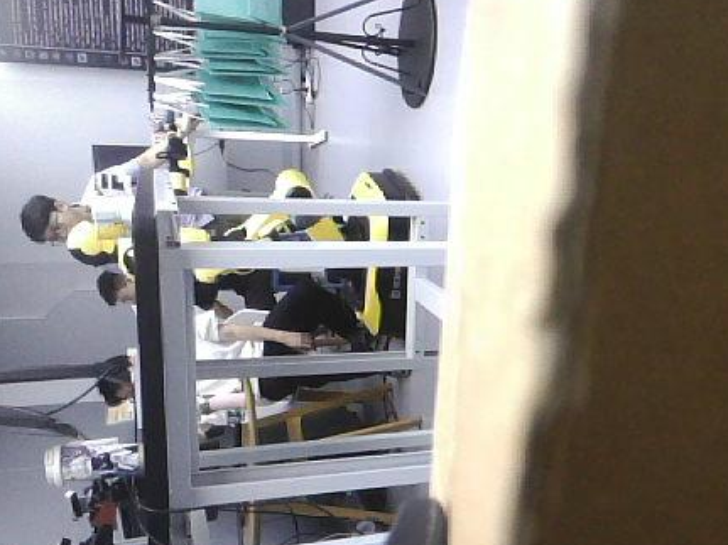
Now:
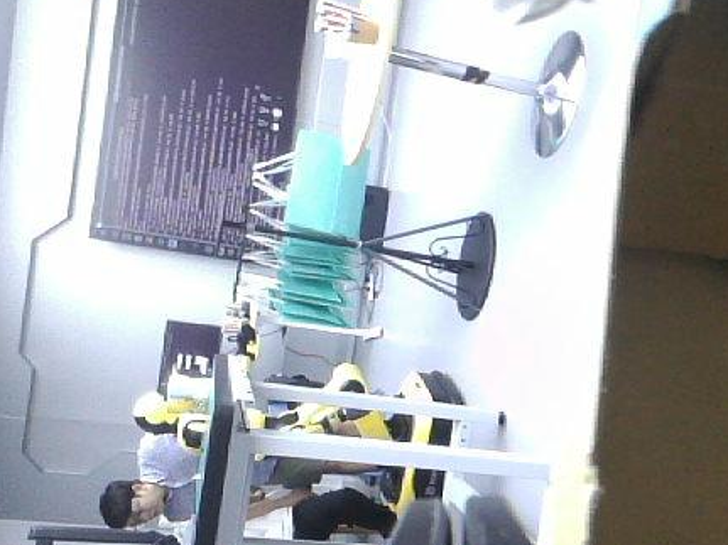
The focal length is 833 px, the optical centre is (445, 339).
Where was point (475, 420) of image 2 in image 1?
[433, 215]
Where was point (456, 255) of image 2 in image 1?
[394, 33]
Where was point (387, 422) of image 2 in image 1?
[342, 227]
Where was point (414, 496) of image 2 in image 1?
[379, 300]
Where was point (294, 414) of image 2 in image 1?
[242, 229]
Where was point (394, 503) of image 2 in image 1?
[360, 311]
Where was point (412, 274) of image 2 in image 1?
[348, 60]
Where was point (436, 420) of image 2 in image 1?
[392, 219]
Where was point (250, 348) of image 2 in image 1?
[183, 164]
